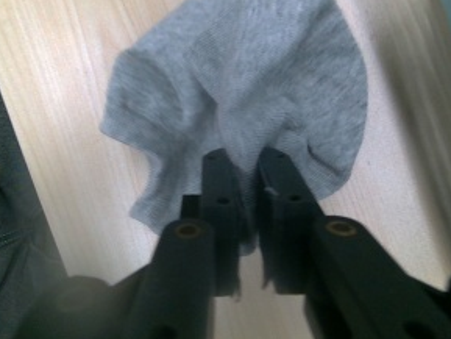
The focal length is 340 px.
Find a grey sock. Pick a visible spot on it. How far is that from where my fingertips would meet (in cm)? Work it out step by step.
Where the fingertips would meet: at (240, 175), depth ≈ 11.2 cm
Grey sock: at (250, 78), depth ≈ 11.1 cm
Forward = object depth - fingertip depth = 11.1 - 11.2 = -0.1 cm
Right of the fingertips ≈ 0.3 cm
Down from the fingertips ≈ -3.2 cm
Straight-line distance = sqrt(forward^2 + right^2 + down^2) = sqrt((-0.1)^2 + 0.3^2 + (-3.2)^2) = 3.2 cm
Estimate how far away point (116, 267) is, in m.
0.184
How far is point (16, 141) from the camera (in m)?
0.297
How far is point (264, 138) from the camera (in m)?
0.118
